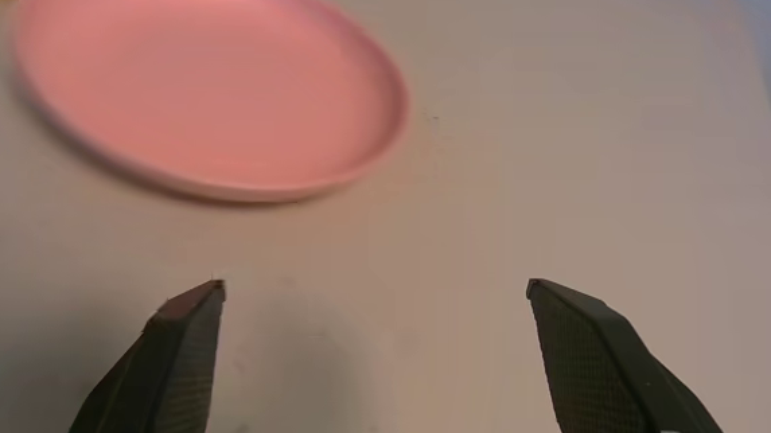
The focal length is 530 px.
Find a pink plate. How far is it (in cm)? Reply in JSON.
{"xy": [207, 73], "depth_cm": 28.8}
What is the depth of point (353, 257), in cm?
24.8
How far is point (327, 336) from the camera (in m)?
0.219
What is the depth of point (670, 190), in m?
0.364
